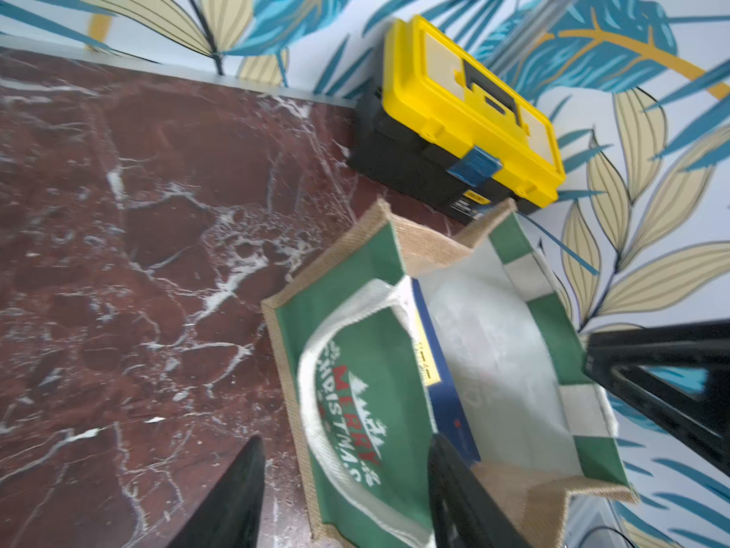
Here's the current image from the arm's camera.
Estimate the real-world distance between the point at (45, 229) and the point at (6, 210). Use centimetres. Format: JSON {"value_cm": 3.4}
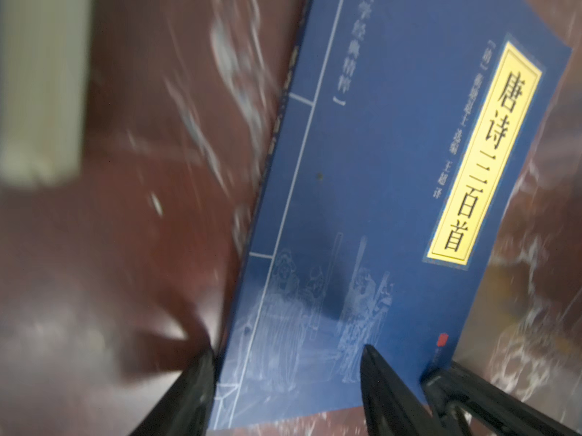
Estimate the real-world distance between the point at (398, 95) and the point at (421, 218). Use centimetres. Format: JSON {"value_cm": 5.2}
